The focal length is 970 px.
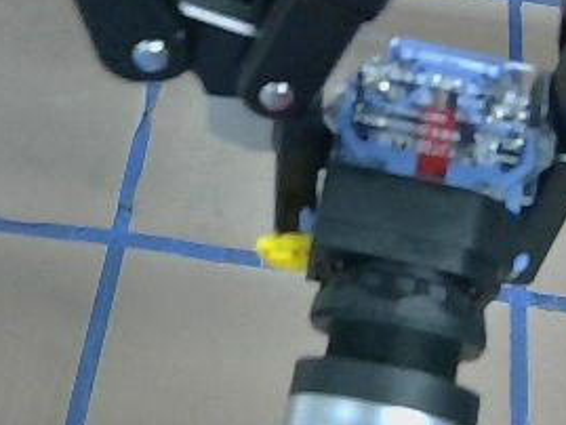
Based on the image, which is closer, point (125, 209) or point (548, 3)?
point (125, 209)

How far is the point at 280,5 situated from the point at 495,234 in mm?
64

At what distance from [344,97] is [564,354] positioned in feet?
1.402

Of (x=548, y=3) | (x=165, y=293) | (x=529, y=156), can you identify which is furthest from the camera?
(x=548, y=3)

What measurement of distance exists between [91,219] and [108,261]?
0.094ft

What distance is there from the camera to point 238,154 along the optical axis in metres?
0.600

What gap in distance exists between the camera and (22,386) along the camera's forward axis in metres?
0.530

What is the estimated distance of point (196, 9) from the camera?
0.502 ft

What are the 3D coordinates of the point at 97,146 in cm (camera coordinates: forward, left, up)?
(59.4, 11.2, 4.0)

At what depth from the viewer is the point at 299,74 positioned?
15.7 centimetres

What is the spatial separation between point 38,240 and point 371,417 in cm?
41.8

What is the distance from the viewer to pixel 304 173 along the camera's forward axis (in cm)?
18.9

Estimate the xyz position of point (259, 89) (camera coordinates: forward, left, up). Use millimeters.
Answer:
(160, 4, 20)

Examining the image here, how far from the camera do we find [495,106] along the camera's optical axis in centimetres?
17.6

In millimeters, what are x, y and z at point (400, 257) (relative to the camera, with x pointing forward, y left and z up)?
(180, -22, -8)

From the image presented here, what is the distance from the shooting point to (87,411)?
52.7 centimetres

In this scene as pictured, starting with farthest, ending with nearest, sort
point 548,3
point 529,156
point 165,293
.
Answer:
point 548,3
point 165,293
point 529,156

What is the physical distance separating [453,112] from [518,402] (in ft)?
1.331

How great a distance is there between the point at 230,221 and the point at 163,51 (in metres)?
0.426

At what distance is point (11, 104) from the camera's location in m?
0.600

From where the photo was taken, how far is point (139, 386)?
53.5 centimetres

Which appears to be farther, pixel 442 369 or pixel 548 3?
pixel 548 3

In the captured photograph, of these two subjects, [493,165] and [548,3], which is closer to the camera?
[493,165]
